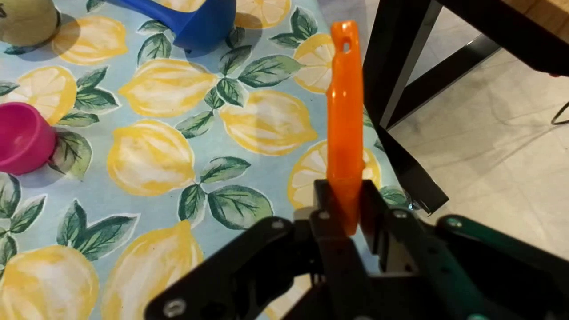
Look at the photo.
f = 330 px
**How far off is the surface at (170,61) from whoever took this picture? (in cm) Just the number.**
32.7

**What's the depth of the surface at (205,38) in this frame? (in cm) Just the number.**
29.8

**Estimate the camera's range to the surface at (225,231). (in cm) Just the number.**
25.6

